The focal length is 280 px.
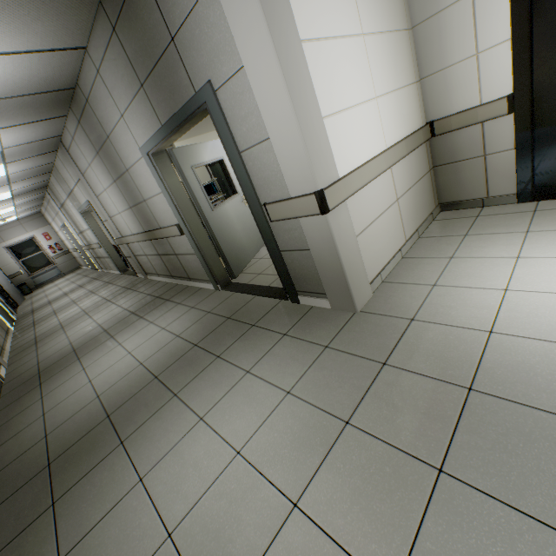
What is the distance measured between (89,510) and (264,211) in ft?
8.35

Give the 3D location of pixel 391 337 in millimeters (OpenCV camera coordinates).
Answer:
(862, 452, 2113)

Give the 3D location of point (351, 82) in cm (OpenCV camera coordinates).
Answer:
(62, -164, 234)

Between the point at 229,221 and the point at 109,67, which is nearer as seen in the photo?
the point at 109,67

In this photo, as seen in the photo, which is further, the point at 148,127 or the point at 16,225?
the point at 16,225

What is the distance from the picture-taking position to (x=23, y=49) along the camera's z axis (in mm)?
2752

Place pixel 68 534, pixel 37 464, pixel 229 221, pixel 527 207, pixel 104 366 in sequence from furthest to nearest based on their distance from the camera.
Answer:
1. pixel 229 221
2. pixel 104 366
3. pixel 527 207
4. pixel 37 464
5. pixel 68 534

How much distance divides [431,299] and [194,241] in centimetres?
309

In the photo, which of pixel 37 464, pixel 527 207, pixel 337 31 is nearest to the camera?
pixel 337 31

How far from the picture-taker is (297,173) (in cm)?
213

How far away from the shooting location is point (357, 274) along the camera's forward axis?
8.18ft

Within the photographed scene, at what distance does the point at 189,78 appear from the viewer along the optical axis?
2.37 m

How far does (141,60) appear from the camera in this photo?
8.74 ft

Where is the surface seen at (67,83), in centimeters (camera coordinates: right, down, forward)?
(-280, -258, 369)

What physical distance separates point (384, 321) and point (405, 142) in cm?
197

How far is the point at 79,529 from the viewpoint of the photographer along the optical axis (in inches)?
66.8

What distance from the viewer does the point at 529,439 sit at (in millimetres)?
1254

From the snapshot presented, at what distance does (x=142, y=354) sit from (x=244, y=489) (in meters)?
2.42

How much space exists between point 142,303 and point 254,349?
3527mm

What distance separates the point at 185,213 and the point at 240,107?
6.50 ft

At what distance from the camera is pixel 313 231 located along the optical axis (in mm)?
2348

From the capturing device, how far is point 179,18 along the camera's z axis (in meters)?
2.11

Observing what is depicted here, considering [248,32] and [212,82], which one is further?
[212,82]
